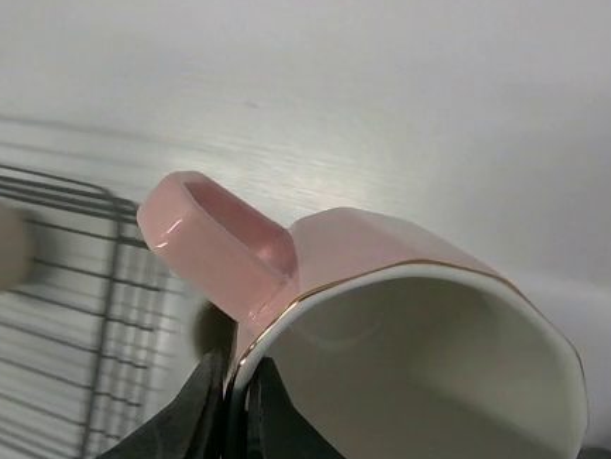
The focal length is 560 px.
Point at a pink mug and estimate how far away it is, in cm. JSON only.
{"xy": [407, 349], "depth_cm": 18.5}
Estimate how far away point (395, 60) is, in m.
0.358
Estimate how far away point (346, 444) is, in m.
0.172
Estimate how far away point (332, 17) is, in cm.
37.2
